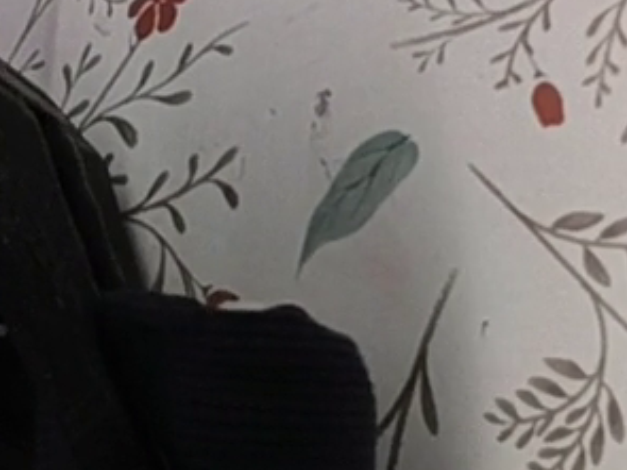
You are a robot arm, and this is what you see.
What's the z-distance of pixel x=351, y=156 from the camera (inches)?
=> It's roughly 5 in from the lens.
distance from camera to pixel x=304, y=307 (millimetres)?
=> 130 mm or so.
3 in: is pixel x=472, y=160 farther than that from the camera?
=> Yes.
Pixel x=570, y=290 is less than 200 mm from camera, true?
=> Yes.
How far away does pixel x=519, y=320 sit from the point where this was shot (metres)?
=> 0.11 m.
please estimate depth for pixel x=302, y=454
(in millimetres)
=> Somewhere near 94 mm.
